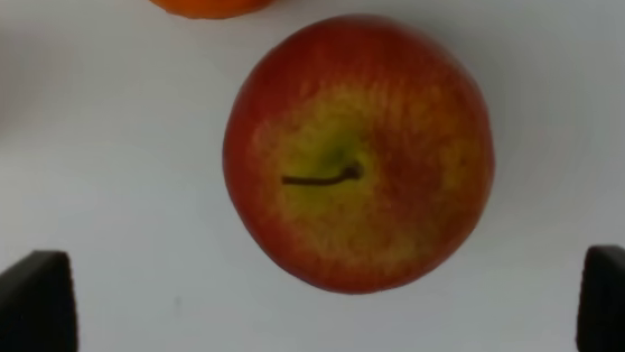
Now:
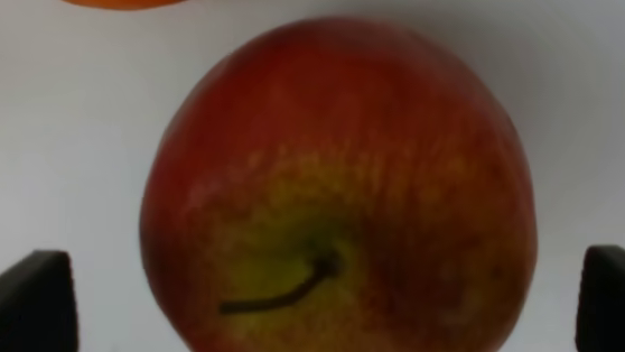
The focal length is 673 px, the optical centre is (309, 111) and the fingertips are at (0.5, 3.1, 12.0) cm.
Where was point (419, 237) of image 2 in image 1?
[411, 137]
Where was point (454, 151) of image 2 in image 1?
[432, 82]
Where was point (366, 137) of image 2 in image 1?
[376, 72]
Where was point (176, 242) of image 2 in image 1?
[252, 150]
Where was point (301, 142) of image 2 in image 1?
[335, 77]
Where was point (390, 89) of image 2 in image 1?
[390, 45]
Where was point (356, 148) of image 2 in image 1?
[369, 79]
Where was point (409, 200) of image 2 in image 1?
[404, 112]
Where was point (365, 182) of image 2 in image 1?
[376, 101]
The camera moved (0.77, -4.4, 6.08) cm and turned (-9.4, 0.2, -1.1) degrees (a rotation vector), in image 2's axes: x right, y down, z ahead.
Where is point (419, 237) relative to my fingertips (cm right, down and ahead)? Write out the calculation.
Same point in image 1: (411, 137)
Lens distortion: small
Without the rotation = (411, 137) rotated by (9.4, -0.2, 1.1) degrees = (410, 28)
Shift in y = 28 - 237 = -209 px
Pixels from centre = 28 - 111 = -83 px
Depth = (focal length * move down - pixels from centre * move ahead) / shift = (673 * (-4.4) - (-83) * 6.08) / (-209) = (-2961.2 - (-504.64)) / (-209) = -2456.56 / (-209) = 11.8 cm
Right of the camera = (x - centre x) * depth / focal length = (419 - 309) * 11.8 / 673 = 1.9 cm
Down from the camera = (y - centre y) * depth / focal length = (237 - 111) * 11.8 / 673 = 2.2 cm
From the fingertips = (right, down, depth) - fingertips = (1.9, 2.2, 11.8) - (0.5, 3.1, 12.0) = (1.4, -0.9, -0.2) cm
If I closed now, would that point be between the fingertips? yes
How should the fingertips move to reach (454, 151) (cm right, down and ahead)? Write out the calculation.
Same point in image 1: (432, 82)
Lens distortion: small
Without the rotation = (432, 82) rotated by (9.4, -0.2, 1.1) degrees = (434, -28)
Shift in y = -28 - 151 = -179 px
Pixels from centre = -28 - 111 = -139 px
Depth = (focal length * move down - pixels from centre * move ahead) / shift = (673 * (-4.4) - (-139) * 6.08) / (-179) = (-2961.2 - (-845.12)) / (-179) = -2116.08 / (-179) = 11.8 cm
Right of the camera = (x - centre x) * depth / focal length = (454 - 309) * 11.8 / 673 = 2.5 cm
Down from the camera = (y - centre y) * depth / focal length = (151 - 111) * 11.8 / 673 = 0.7 cm
From the fingertips = (right, down, depth) - fingertips = (2.5, 0.7, 11.8) - (0.5, 3.1, 12.0) = (2.0, -2.4, -0.2) cm
If I closed now, would that point be between the fingertips? no
